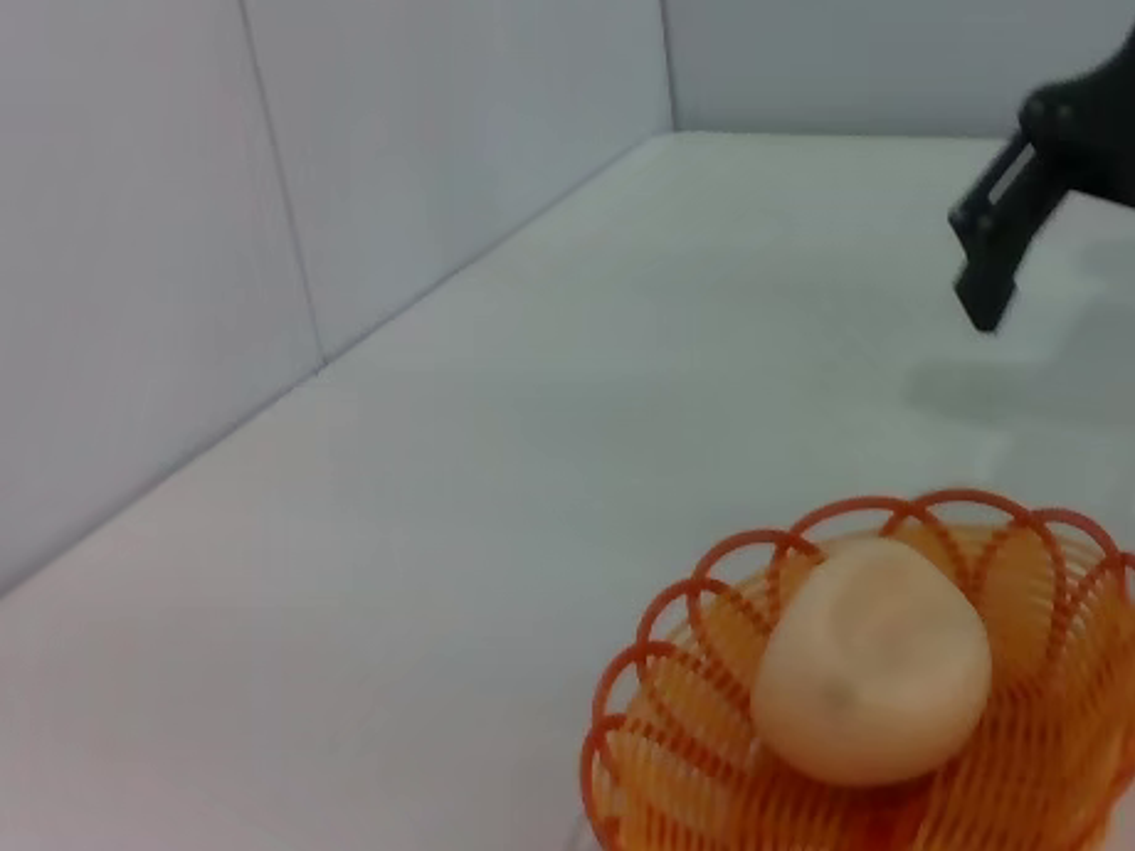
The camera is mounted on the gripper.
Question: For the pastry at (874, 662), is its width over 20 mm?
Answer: yes

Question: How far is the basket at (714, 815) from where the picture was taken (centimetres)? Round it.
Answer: 36

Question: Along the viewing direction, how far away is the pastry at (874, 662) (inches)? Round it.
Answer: 15

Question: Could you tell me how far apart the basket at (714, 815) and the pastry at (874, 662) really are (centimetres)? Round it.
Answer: 5

